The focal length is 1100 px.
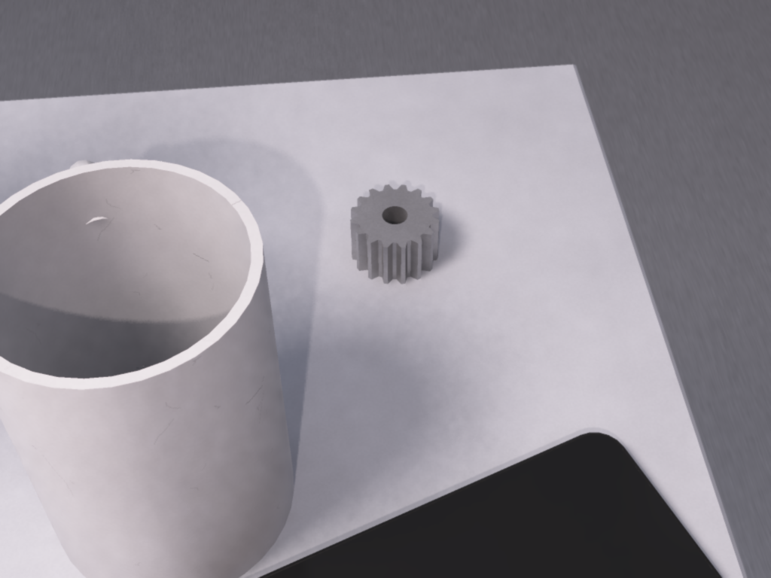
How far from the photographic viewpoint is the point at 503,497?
0.34m

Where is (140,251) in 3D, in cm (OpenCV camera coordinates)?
(-7.2, -1.1, 32.2)

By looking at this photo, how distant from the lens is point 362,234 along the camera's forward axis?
404mm

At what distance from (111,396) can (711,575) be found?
0.19 meters

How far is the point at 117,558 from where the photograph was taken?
0.31m

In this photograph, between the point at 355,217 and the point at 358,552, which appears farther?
the point at 355,217

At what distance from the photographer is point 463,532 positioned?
33.6 centimetres

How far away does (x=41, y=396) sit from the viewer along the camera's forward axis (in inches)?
9.95

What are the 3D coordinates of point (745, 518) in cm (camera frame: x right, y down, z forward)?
(37.8, 24.1, 115.0)

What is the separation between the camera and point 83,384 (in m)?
0.25

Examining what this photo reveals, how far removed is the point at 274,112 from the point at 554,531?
0.23 metres

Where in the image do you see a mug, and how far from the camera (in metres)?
(167, 427), 0.266 metres

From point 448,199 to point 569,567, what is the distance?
169mm

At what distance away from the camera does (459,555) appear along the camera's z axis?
1.086 ft

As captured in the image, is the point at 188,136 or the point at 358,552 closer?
the point at 358,552

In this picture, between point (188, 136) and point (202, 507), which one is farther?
point (188, 136)

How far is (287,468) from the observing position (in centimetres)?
33.9

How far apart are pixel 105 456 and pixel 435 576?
0.11 meters
